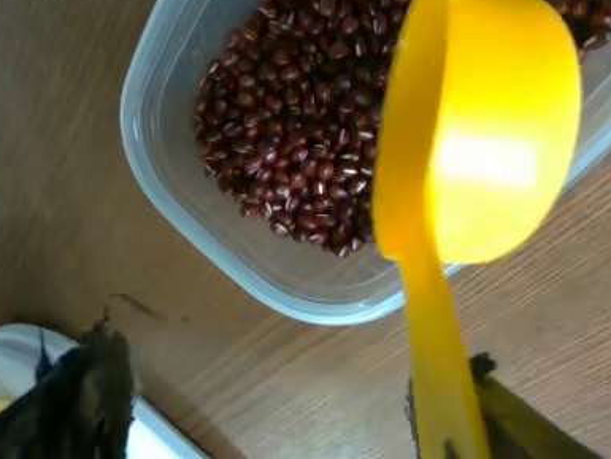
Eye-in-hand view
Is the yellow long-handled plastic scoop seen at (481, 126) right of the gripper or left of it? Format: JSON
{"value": "right"}

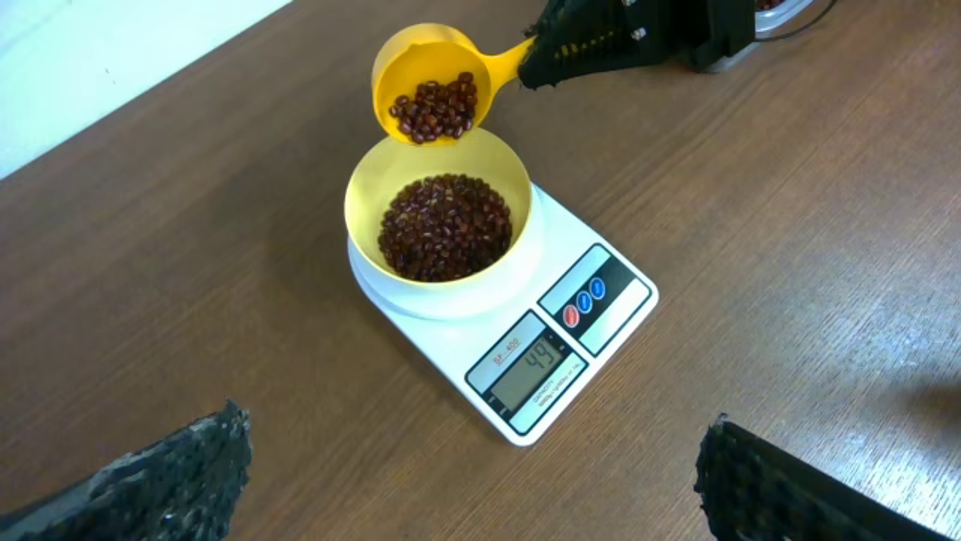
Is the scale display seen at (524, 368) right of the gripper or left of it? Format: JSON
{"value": "right"}

